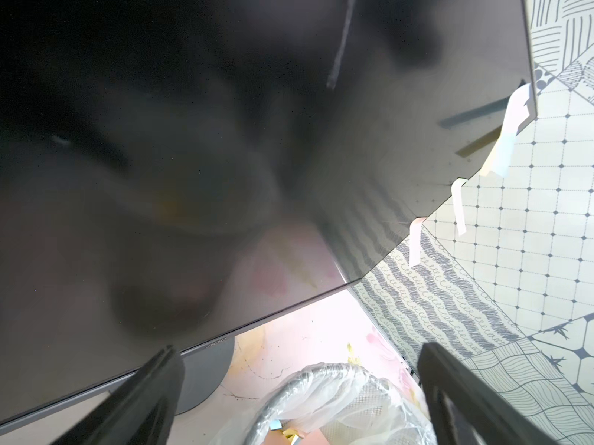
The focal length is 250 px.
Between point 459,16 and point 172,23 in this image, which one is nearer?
point 172,23

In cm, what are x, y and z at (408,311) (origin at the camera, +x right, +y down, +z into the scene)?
(31.0, 23.1, 69.4)

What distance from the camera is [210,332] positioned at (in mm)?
258

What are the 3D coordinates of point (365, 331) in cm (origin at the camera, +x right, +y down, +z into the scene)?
(18.0, 26.7, 65.5)

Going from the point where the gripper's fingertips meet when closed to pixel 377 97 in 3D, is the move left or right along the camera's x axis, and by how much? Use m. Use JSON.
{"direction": "right", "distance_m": 0.039}

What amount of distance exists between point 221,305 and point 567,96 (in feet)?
2.02

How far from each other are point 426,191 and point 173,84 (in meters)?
0.28

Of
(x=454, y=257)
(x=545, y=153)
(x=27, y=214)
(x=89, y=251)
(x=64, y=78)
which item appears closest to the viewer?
(x=64, y=78)

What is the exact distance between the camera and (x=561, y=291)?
18.83 inches

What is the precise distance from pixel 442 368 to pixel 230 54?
116 millimetres

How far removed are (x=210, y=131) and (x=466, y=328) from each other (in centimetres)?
73.3

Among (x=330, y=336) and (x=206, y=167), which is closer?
(x=206, y=167)

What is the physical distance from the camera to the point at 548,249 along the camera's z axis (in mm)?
473

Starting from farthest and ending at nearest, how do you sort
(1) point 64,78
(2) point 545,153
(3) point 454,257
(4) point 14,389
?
(3) point 454,257, (2) point 545,153, (4) point 14,389, (1) point 64,78

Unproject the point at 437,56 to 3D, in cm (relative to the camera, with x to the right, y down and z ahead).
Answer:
(7.2, -8.0, 12.5)

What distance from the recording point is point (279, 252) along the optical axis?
20.3 cm

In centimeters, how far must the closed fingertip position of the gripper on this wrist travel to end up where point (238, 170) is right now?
7.8

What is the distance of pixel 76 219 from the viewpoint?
3.64 inches

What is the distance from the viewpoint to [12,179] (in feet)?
0.24

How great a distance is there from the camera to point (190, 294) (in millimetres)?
178

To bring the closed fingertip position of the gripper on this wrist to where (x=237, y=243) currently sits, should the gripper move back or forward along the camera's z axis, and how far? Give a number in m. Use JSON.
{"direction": "forward", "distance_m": 0.065}

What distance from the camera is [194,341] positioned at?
0.828ft

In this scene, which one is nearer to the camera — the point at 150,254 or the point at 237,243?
the point at 150,254

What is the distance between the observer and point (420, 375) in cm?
9.8

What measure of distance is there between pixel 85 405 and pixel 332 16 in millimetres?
479

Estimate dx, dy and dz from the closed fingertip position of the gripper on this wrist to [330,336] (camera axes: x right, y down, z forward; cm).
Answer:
(7.8, 20.0, 49.3)

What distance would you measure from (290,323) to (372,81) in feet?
1.69
